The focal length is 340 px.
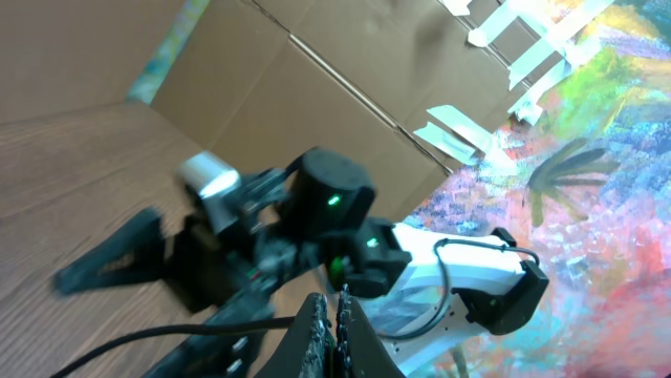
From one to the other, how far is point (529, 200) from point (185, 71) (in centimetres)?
108.3

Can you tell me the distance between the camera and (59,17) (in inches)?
22.05

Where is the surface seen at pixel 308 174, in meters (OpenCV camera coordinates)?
(-0.023, -0.012, 0.277)

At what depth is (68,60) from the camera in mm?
649

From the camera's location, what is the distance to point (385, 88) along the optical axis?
3.074ft

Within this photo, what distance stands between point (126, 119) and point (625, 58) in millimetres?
1299

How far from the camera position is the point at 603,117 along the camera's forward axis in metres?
0.925

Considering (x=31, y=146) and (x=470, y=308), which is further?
(x=31, y=146)

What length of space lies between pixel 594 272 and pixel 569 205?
0.267 m

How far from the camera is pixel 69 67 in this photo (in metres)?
0.665

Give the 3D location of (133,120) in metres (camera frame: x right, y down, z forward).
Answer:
(-0.539, -0.183, 0.898)

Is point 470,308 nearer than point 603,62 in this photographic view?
Yes

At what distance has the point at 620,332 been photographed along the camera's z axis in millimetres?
1165

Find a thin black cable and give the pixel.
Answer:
(179, 331)

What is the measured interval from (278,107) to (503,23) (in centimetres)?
63.1

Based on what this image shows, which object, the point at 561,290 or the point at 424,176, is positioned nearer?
the point at 424,176

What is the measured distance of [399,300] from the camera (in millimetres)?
1203

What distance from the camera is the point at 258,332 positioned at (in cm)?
21.9
